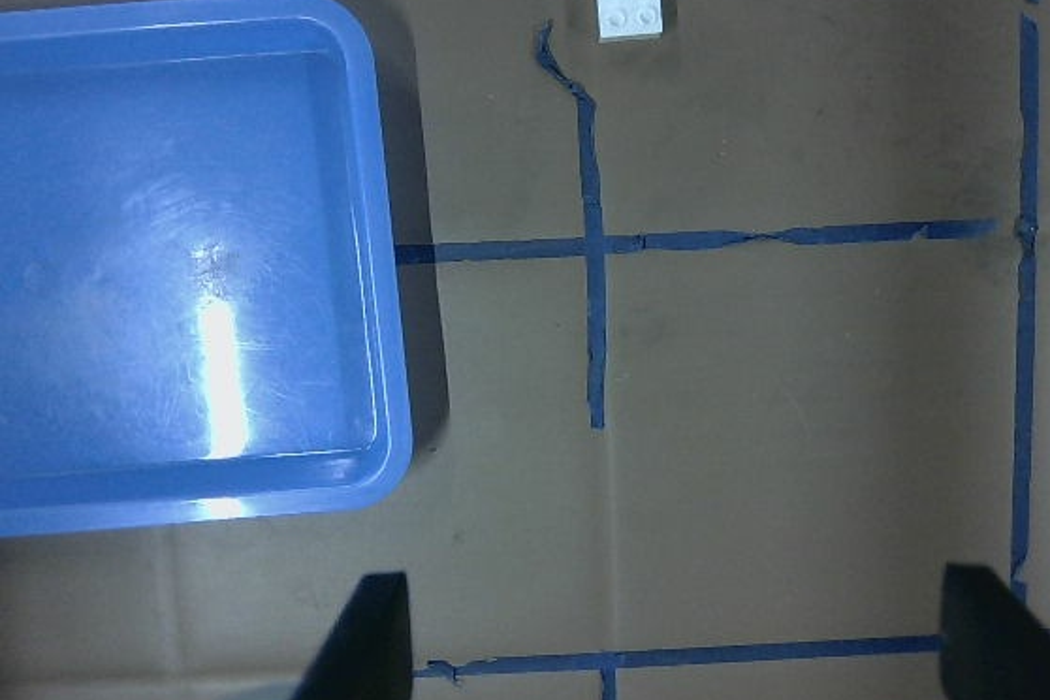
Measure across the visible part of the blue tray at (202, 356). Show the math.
Real size ≈ 26.0 cm
Edge pixels: (169, 0), (208, 518)
Size in pixels = √((208 − 169)² + (518 − 0)²) = 519 px
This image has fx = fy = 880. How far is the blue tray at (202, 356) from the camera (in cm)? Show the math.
Distance from the camera = focal length × real size / size in pixels = 880 × 26.0 / 519 = 44.1 cm
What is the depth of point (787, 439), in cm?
48.6
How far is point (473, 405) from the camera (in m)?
0.479
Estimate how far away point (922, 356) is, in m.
0.482
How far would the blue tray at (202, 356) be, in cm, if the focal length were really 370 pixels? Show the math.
Distance from the camera = focal length × real size / size in pixels = 370 × 26.0 / 519 = 18.5 cm
